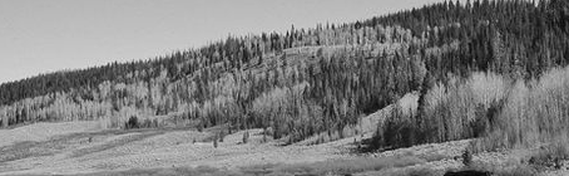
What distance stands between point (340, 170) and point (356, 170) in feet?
5.16

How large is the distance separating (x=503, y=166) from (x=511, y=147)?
10413mm

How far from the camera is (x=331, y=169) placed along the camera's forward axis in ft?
242

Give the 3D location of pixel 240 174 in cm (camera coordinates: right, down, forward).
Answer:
(-354, 683, 7469)

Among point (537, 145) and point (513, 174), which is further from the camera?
point (537, 145)

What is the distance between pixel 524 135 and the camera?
70634 mm

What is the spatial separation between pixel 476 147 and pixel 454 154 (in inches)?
96.4

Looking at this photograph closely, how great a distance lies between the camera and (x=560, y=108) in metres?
76.2

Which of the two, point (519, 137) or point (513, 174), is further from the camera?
point (519, 137)

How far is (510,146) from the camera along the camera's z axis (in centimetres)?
7042

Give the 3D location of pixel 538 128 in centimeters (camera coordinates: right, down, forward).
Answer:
(1951, 313, 7273)

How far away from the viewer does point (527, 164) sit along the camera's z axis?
5936cm

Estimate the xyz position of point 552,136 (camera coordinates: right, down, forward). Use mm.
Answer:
(19329, 3487, 68350)

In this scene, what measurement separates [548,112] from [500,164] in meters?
16.5

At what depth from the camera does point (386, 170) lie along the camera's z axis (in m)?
68.3

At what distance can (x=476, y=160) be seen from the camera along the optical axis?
2667 inches

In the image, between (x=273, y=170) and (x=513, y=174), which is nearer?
(x=513, y=174)

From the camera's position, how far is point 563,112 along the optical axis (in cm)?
7560

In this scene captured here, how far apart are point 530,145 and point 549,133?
2.67 m

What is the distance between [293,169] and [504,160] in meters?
17.8

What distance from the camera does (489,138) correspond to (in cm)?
7485
